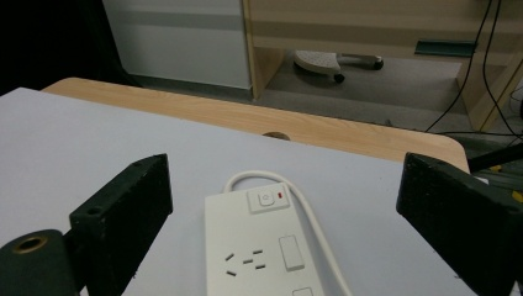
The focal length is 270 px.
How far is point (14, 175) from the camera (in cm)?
34.8
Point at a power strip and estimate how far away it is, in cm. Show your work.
Pixel: (260, 263)
Opposite edges: (207, 242), (305, 239)
Size in pixels = √((305 - 207)² + (242 - 239)²) = 98 px
Actual size ≈ 8.4 cm
Depth = focal length × actual size / size in pixels = 270 × 8.4 / 98 = 23.1 cm
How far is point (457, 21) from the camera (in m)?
1.098
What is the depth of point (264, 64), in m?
1.695
